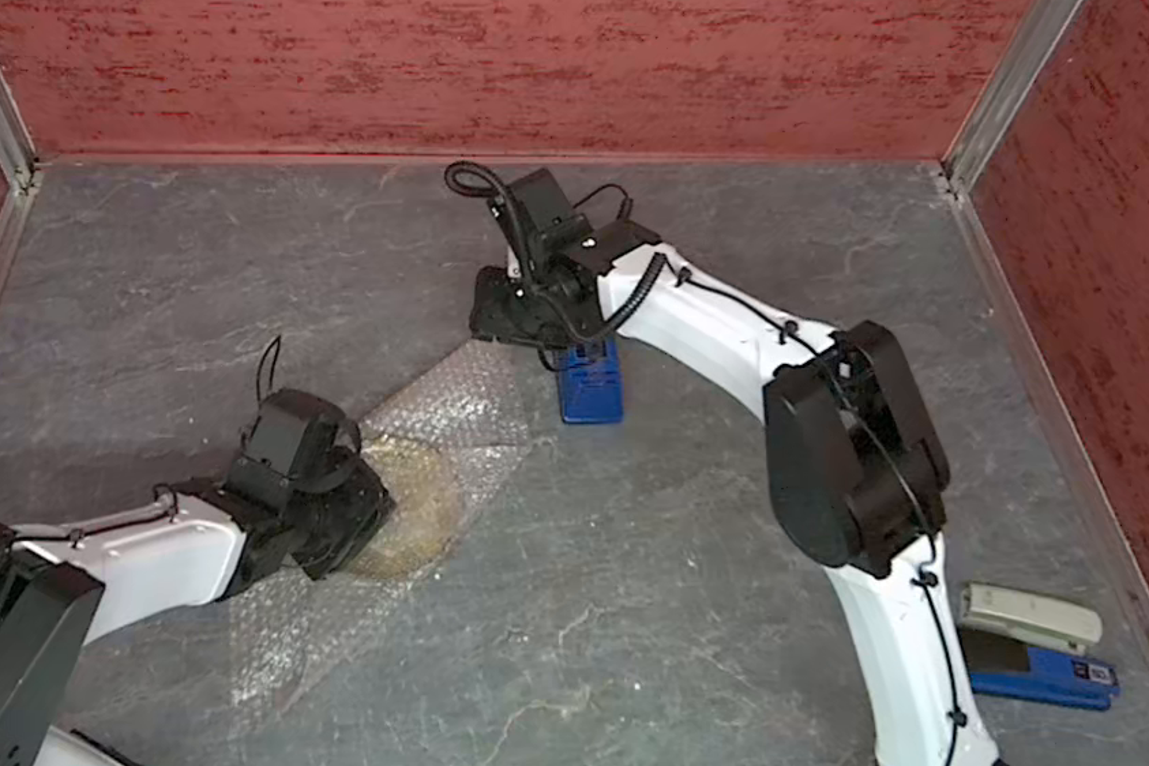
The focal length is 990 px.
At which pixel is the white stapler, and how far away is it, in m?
(1056, 623), 0.843 m
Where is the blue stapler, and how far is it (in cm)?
(1052, 678), 81.9 cm
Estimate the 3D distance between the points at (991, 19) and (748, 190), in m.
0.32
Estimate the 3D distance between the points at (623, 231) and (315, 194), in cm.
52.8
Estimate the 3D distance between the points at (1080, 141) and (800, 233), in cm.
29.8
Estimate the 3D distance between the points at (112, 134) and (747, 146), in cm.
80.4
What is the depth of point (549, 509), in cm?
94.7
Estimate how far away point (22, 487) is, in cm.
96.1
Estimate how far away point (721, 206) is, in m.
1.20
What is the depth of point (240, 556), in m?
0.66
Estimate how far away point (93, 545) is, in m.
0.53
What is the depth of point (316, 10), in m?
1.09
